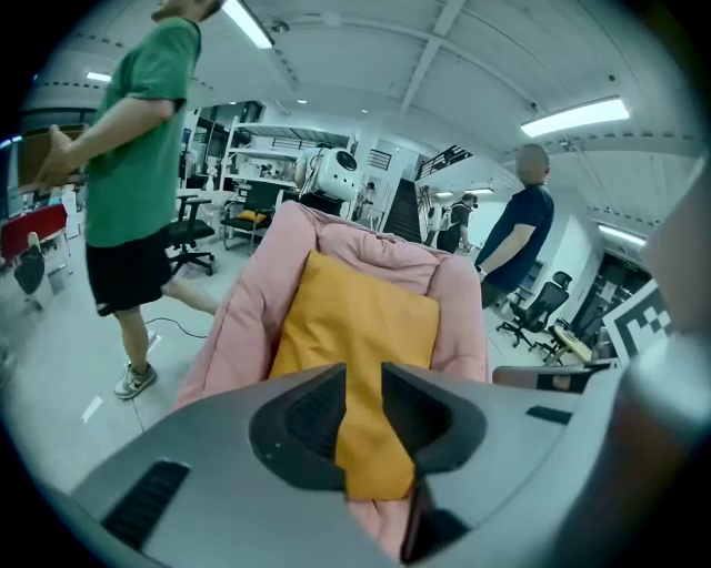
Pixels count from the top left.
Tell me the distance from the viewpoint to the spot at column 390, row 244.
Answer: 46.5 cm, roughly.
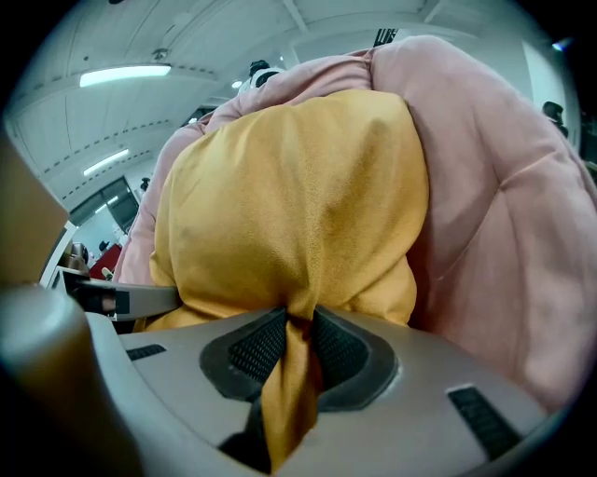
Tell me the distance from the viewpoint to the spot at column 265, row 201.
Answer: 11.4 cm, roughly.
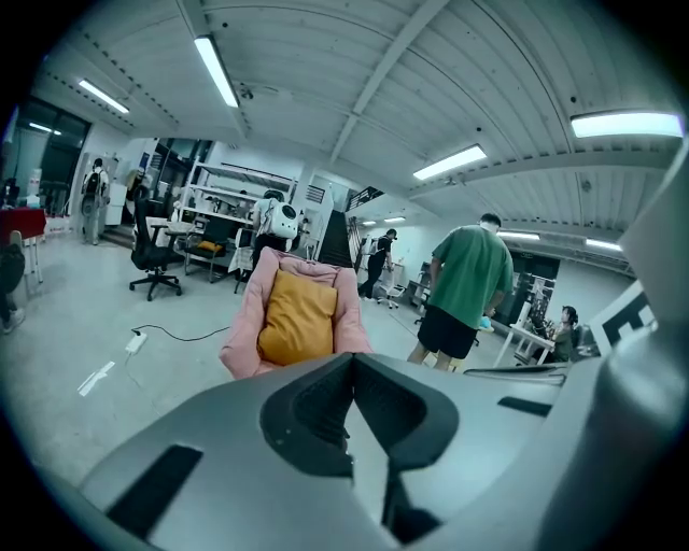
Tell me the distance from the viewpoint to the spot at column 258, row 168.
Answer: 382.3 cm, roughly.
